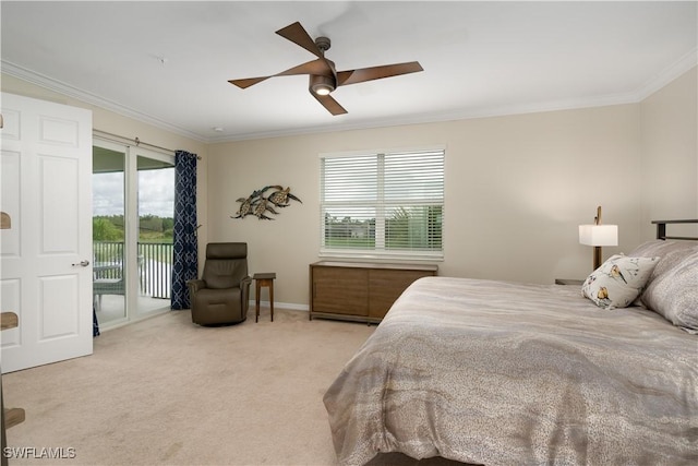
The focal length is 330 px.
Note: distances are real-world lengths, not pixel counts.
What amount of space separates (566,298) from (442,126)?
2.77 m

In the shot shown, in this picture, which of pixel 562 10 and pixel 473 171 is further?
pixel 473 171

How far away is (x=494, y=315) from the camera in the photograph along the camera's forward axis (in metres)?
1.80

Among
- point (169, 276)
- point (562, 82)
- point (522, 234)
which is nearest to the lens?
point (562, 82)

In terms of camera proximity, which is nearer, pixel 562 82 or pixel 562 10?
pixel 562 10

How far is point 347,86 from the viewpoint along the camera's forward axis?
3.42 m

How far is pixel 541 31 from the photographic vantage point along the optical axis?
7.91 ft

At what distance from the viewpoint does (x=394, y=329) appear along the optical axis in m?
1.64

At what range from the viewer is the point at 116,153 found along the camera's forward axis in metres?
4.15

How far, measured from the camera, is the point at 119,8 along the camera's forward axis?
2.17 meters

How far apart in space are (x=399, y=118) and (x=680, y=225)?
3098 mm

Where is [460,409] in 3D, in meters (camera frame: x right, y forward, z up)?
(0.46, 1.36, -0.73)

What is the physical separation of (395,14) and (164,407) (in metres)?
3.12

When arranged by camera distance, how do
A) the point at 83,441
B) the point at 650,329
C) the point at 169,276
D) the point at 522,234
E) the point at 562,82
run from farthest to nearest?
1. the point at 169,276
2. the point at 522,234
3. the point at 562,82
4. the point at 83,441
5. the point at 650,329

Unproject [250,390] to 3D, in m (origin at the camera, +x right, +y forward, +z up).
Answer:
(-0.76, 2.53, -1.20)

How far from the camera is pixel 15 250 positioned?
281 centimetres

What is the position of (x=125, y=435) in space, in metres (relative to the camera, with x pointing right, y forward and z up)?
(-1.34, 1.98, -1.22)

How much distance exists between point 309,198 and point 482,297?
10.6 feet

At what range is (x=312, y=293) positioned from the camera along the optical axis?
4.46 m

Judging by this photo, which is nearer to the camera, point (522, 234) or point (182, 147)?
point (522, 234)

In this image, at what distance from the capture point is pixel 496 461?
131cm

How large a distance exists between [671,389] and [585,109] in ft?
11.5

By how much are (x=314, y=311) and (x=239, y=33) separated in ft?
10.7
